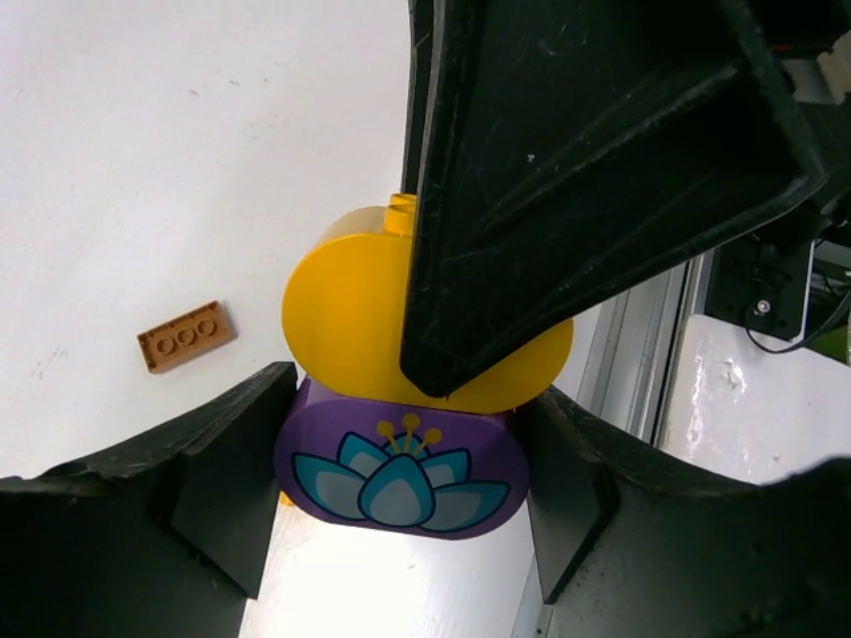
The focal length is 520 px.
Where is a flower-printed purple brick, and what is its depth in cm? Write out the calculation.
Location: (359, 461)
Edge pixels: (277, 442), (527, 489)
Span in pixels = sqrt((527 - 277)**2 + (489 - 442)**2) = 254 px
True span ~ 6.0 cm
Distance = focal length * true span / span in pixels = 520 * 6.0 / 254 = 12.3 cm
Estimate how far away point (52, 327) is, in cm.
39.8
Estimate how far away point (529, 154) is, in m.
0.087
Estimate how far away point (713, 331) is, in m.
0.396
